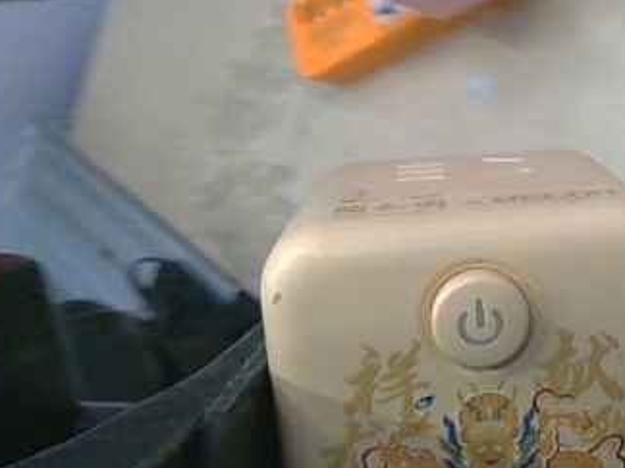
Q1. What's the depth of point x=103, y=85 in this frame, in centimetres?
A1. Approx. 66.2 cm

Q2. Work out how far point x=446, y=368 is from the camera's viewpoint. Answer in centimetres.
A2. Approx. 10.9 cm

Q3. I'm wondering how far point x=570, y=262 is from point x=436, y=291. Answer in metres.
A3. Approx. 0.018 m

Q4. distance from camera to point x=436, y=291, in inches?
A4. Approx. 4.2 in

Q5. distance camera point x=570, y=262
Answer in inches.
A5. Approx. 4.1 in

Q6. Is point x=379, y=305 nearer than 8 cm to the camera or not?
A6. No

